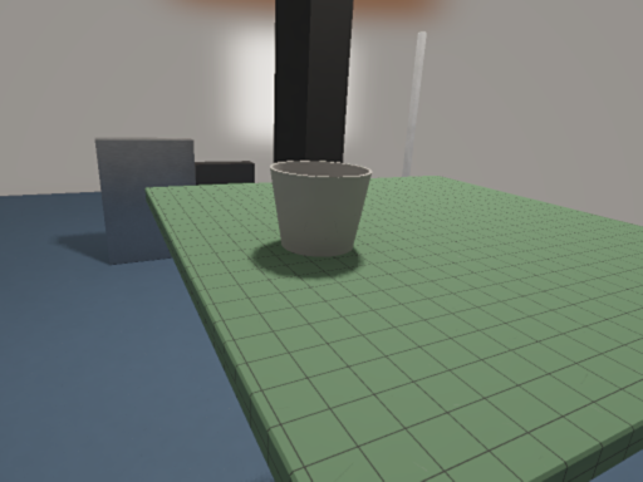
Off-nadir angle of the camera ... 72 degrees
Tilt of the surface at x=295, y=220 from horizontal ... 80 degrees
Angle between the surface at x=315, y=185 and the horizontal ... 81 degrees
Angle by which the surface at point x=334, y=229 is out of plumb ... 10 degrees
